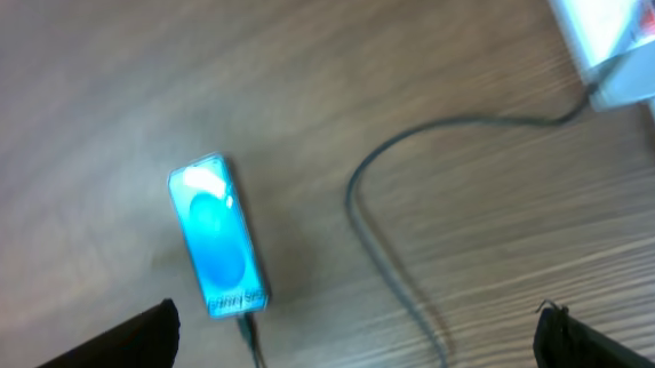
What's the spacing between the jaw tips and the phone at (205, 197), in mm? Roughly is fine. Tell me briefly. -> From the fingertips, the distance to the phone at (205, 197) comes to 292 mm.
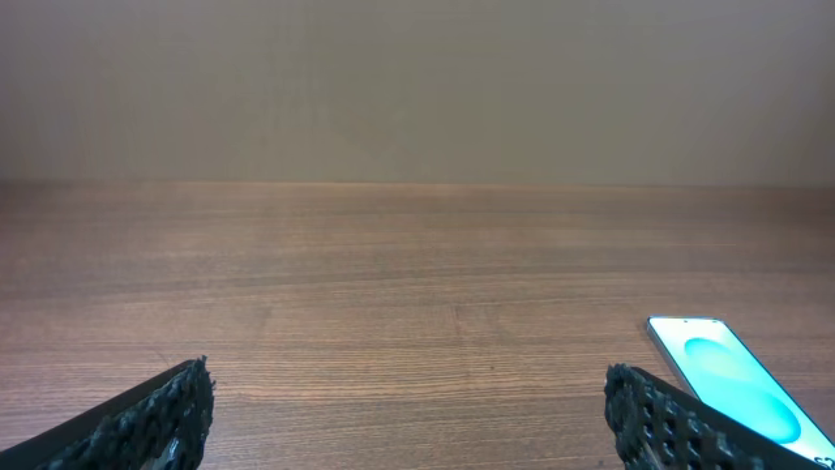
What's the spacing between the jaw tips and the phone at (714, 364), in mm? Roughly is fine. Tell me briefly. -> From the fingertips, the distance to the phone at (714, 364) comes to 336 mm.
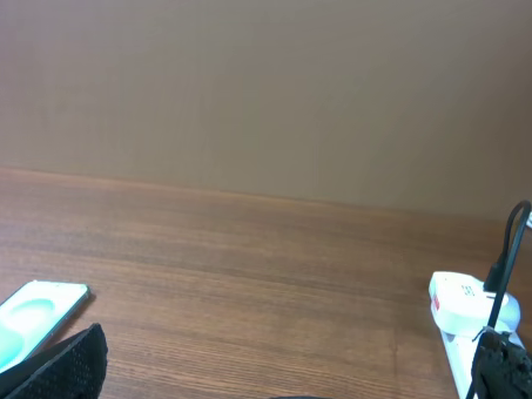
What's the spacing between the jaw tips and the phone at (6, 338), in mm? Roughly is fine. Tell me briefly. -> From the fingertips, the distance to the phone at (6, 338) comes to 337 mm.
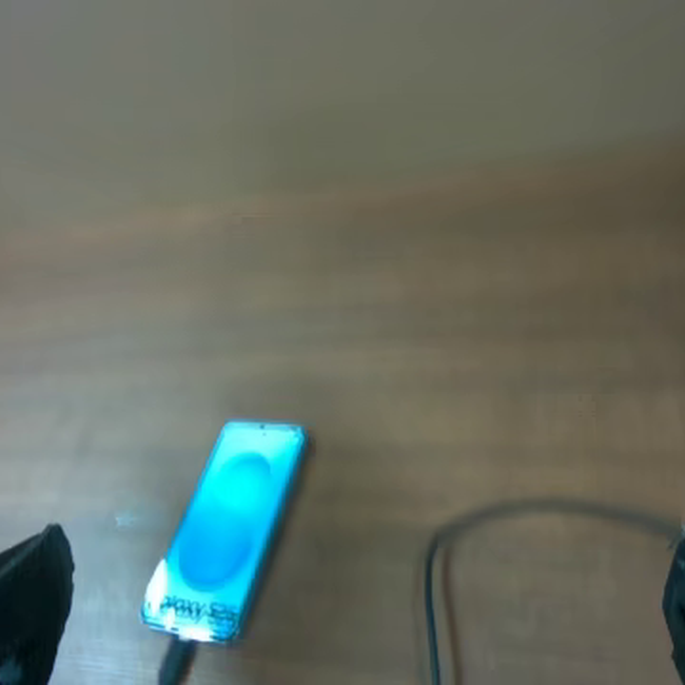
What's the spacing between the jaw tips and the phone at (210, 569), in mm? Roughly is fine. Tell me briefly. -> From the fingertips, the distance to the phone at (210, 569) comes to 318 mm.
